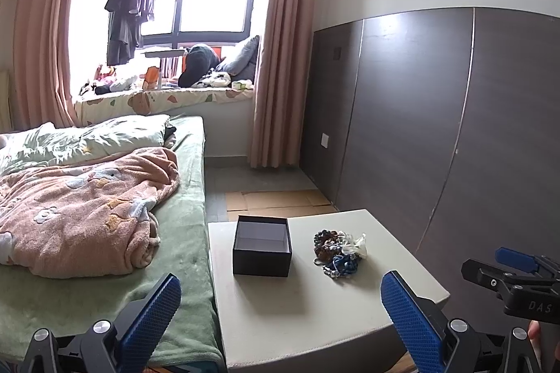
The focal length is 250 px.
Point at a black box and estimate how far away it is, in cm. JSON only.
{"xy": [262, 250], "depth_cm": 43.6}
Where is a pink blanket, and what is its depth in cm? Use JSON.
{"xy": [71, 230], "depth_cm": 37.4}
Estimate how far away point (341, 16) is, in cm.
131.0
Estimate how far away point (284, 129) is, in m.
1.960
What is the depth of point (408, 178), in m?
0.982
